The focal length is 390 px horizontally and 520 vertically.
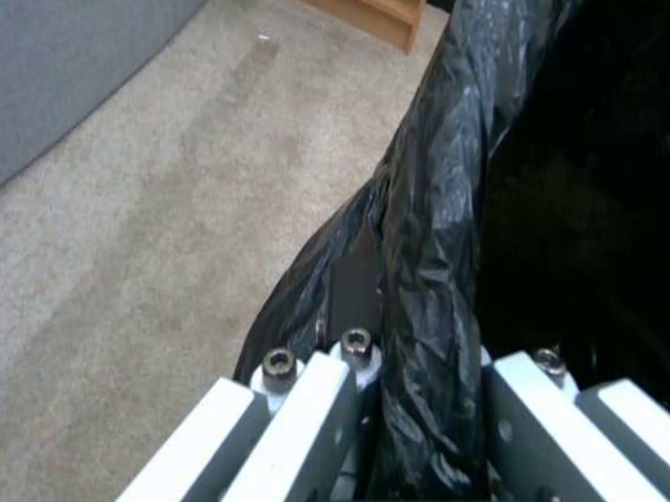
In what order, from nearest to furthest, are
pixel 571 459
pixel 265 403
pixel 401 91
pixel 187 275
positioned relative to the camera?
pixel 571 459 < pixel 265 403 < pixel 187 275 < pixel 401 91

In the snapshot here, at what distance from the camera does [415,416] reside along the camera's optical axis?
81 millimetres

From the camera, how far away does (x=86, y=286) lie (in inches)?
17.64

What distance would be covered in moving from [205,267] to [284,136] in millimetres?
248

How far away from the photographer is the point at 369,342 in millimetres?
95

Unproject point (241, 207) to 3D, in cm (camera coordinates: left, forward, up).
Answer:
(13.3, 56.2, 4.6)

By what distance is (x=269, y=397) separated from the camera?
0.089 metres

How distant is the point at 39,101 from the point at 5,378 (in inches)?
10.27

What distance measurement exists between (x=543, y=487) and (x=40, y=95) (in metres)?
0.609

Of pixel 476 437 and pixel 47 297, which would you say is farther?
pixel 47 297

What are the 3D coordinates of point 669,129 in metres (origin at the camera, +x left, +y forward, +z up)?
(-0.145, 0.160, 0.040)

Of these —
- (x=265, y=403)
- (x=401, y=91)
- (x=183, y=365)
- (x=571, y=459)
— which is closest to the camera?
(x=571, y=459)

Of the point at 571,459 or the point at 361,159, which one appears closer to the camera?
the point at 571,459

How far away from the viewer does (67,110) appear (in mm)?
535

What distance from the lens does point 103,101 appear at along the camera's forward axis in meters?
0.596

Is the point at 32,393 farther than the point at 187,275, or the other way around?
the point at 187,275

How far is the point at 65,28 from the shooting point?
497 millimetres

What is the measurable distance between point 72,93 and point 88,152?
0.203ft

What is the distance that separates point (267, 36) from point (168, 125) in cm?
31.1

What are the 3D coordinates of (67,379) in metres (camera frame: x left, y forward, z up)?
(0.266, 0.393, -0.096)

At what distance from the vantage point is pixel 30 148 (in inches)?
19.63

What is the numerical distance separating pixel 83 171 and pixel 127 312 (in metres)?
0.188

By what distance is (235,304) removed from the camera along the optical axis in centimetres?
48.1
